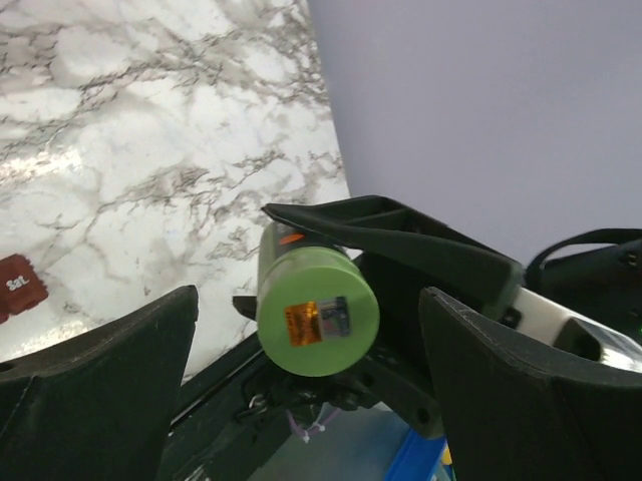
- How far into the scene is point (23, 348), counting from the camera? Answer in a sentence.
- The distance between the lens and point (23, 348) is 30 centimetres.
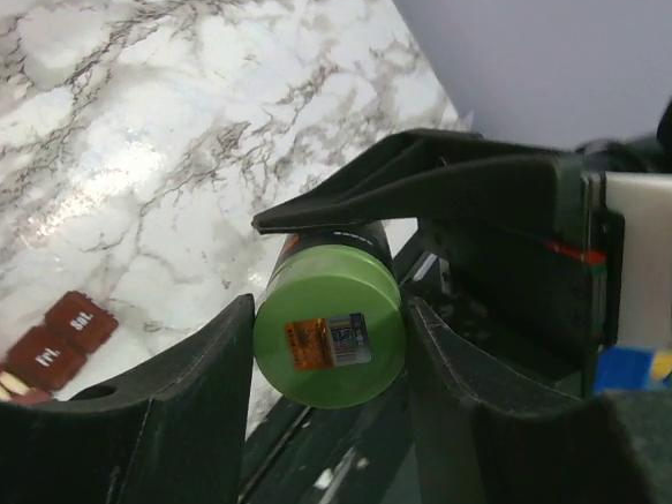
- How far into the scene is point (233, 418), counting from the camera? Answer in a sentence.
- The distance between the lens and point (233, 418) is 11 centimetres.
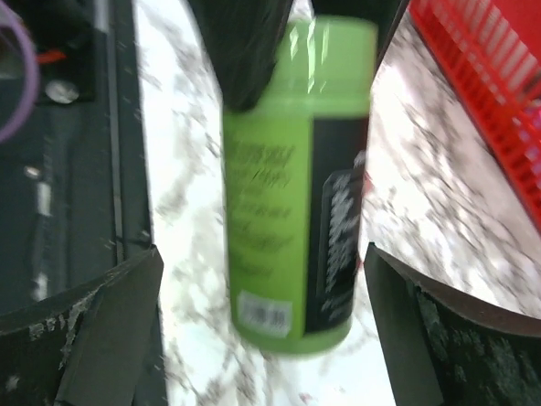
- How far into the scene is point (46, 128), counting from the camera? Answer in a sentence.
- The distance between the lens and point (46, 128) is 39 centimetres.
